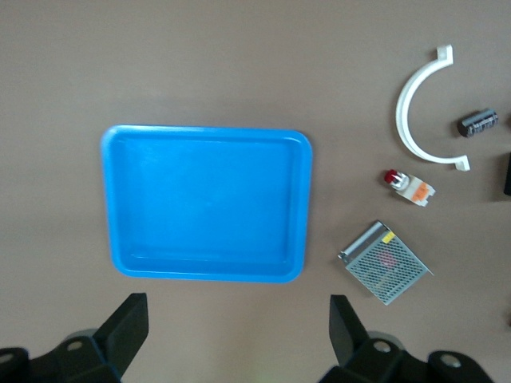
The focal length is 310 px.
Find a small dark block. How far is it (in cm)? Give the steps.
Location: (477, 122)
Edges: (473, 113), (481, 132)
Apparent size = √((481 - 473)² + (132 - 113)²) = 21 px
Real size ≈ 3.2 cm
Depth = focal length × real size / apparent size = 310 × 3.2 / 21 = 47.2 cm
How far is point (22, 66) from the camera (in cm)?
48.5
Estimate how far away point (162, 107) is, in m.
0.500
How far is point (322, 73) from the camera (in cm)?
48.6
